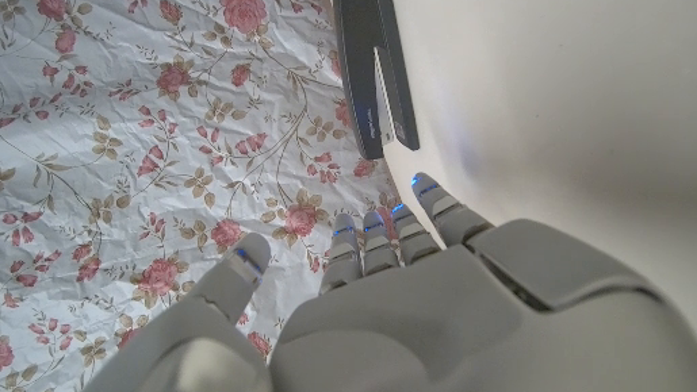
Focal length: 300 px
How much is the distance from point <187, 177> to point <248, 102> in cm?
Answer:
16.5 cm
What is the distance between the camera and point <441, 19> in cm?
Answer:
18.1 cm
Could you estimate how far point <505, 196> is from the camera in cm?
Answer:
18.0 cm
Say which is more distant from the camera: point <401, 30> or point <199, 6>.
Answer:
point <199, 6>
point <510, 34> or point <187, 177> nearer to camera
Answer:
point <510, 34>
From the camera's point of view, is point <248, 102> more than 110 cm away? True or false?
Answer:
false
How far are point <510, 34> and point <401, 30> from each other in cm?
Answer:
13.4 cm
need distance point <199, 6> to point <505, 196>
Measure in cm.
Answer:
65.6 cm
